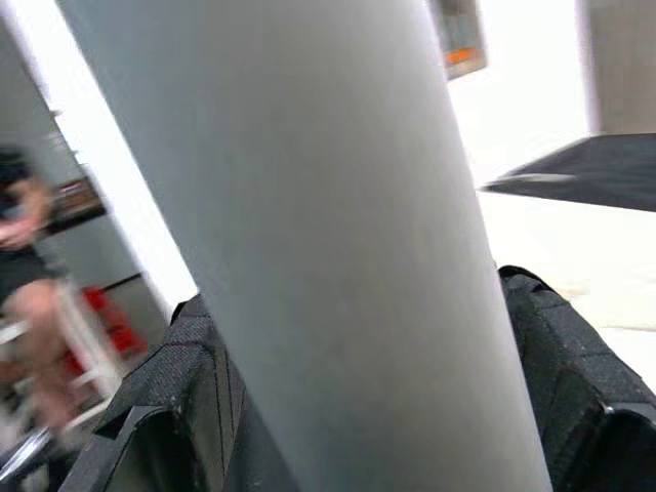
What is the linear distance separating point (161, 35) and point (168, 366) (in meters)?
0.049

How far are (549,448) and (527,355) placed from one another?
15 mm

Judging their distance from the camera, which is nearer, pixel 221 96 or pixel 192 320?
pixel 221 96

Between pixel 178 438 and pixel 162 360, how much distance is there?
12mm

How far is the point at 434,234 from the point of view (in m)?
0.051

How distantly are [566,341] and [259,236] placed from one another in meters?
0.053

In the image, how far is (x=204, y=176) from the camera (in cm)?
4.7

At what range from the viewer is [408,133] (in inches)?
1.89

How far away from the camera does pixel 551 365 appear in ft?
0.219

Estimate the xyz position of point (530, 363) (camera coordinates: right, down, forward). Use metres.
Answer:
(0.035, 0.021, 0.072)

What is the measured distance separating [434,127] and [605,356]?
45 mm

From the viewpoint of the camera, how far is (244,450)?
68mm

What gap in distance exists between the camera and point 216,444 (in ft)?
0.229

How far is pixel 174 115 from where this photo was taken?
1.77 inches

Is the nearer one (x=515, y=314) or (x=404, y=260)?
(x=404, y=260)

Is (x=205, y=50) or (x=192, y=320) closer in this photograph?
(x=205, y=50)

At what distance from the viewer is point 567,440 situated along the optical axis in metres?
0.063

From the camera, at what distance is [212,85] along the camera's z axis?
4.3 cm

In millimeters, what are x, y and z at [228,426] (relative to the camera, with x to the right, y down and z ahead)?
(-18, 32, 72)

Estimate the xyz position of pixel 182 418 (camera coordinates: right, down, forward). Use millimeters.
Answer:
(-22, 27, 62)
